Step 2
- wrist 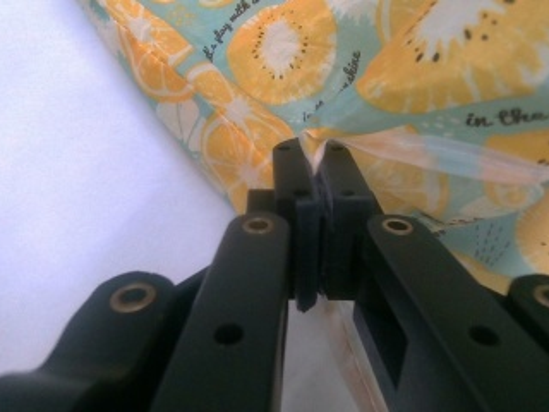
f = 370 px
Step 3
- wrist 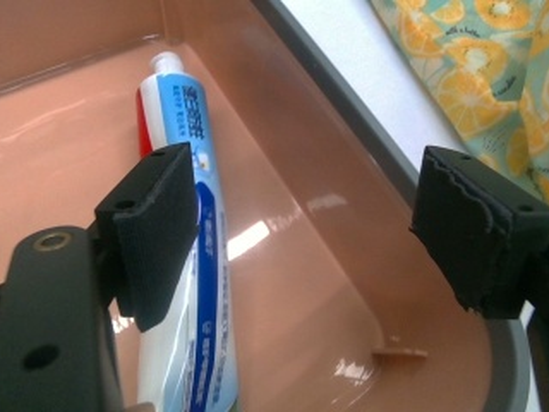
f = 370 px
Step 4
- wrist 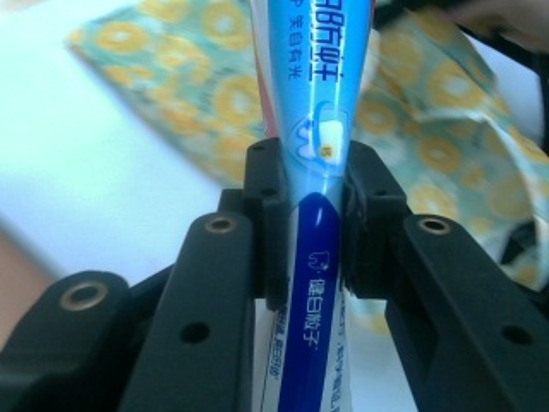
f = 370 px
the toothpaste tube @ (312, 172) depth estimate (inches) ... 3.8
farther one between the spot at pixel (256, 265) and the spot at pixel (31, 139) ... spot at pixel (31, 139)
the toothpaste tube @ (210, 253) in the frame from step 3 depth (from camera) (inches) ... 6.0
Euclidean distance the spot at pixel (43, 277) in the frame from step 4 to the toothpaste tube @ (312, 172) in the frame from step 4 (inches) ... 9.1
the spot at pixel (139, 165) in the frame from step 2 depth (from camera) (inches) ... 6.2
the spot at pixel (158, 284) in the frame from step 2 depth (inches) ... 2.6
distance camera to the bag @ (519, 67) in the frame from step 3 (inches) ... 10.3
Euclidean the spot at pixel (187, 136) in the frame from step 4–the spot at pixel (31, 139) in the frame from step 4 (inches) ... 4.8
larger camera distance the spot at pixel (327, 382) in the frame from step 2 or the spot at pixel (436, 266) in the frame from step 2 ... spot at pixel (327, 382) in the frame from step 2
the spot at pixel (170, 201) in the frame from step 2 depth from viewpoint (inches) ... 6.0
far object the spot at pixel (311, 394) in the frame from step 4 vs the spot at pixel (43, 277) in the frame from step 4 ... spot at pixel (43, 277) in the frame from step 4
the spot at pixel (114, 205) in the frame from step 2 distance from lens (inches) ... 5.9
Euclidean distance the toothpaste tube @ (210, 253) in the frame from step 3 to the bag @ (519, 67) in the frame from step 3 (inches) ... 10.2
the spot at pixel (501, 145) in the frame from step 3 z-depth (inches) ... 10.0
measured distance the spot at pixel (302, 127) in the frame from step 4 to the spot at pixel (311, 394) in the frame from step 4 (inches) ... 2.7
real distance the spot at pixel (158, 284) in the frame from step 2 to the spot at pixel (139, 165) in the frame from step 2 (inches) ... 4.0
